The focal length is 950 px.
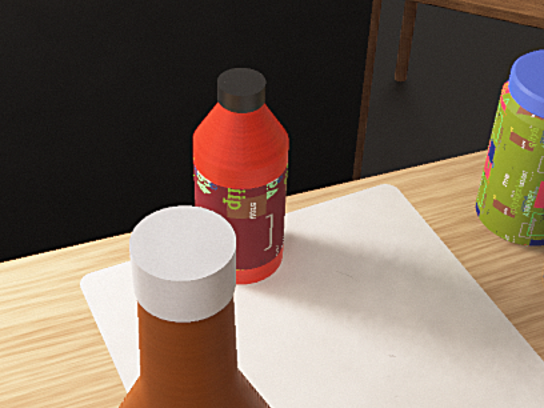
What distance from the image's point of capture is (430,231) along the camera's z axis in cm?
70.8

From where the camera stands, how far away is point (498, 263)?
2.250 feet

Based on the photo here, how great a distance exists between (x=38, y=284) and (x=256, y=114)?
0.661 feet

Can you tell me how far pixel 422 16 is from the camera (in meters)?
2.40

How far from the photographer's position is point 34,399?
588 mm

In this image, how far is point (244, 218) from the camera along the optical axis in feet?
2.03

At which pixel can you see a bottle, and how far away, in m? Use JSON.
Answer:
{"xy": [244, 171], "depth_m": 0.592}

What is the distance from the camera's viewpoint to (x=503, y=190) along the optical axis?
67.3 cm

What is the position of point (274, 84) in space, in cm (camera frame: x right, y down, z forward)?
(0.2, -13.9, 110.0)

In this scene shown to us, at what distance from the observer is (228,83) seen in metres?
0.58

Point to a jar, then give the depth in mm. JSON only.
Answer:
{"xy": [539, 143], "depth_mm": 631}

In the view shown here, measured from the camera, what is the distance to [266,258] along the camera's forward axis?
2.143ft

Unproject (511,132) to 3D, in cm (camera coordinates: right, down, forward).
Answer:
(16.4, -4.9, 64.3)
